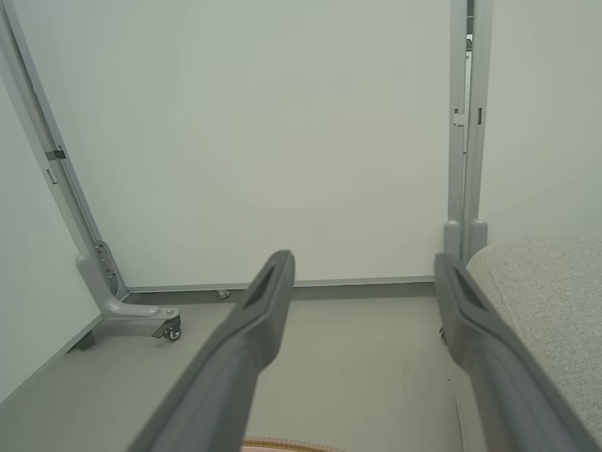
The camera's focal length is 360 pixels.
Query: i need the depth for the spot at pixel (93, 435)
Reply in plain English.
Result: About 0.757 m.
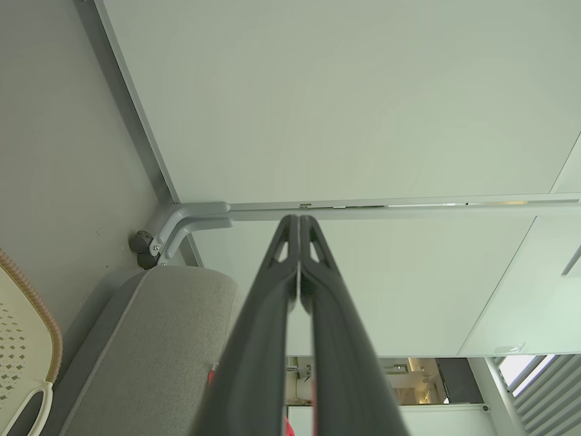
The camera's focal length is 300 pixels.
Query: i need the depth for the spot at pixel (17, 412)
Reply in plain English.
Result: About 0.368 m.
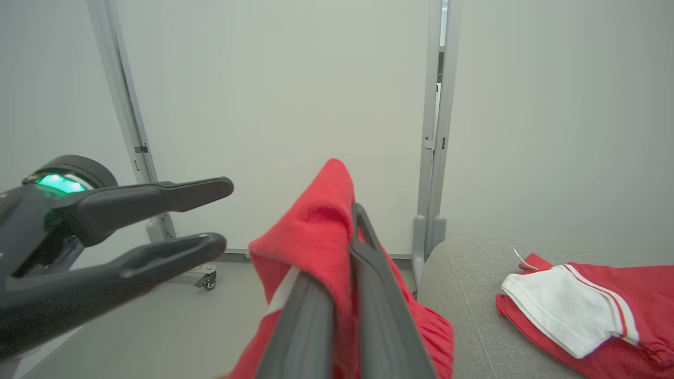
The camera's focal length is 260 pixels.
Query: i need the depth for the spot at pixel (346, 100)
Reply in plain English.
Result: About 0.797 m.
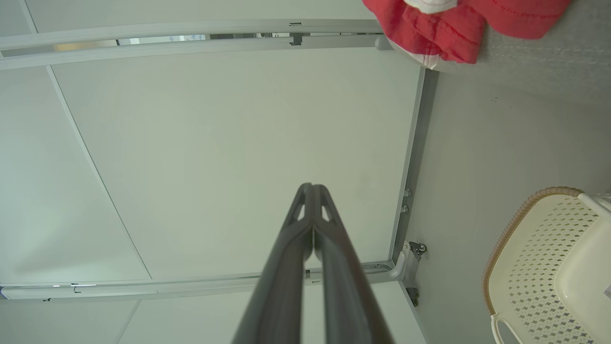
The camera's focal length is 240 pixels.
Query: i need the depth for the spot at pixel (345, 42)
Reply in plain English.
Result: About 0.721 m.
